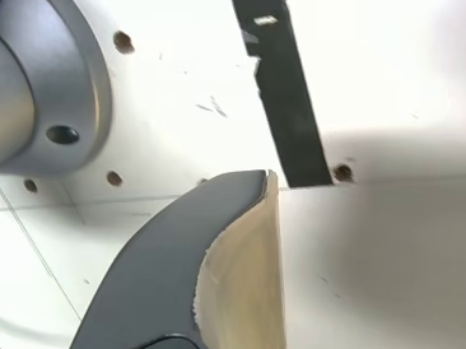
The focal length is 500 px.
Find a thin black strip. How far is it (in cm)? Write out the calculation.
Position in the image: (274, 56)
Endpoints: (252, 55), (296, 43)
Apparent size = sqrt((296 - 252)^2 + (55 - 43)^2) = 46 px
True size ≈ 1.8 cm
Distance = focal length * true size / apparent size = 500 * 1.8 / 46 = 19.6 cm
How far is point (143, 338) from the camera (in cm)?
7.4
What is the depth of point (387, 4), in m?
0.162
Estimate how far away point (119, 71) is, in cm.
21.1
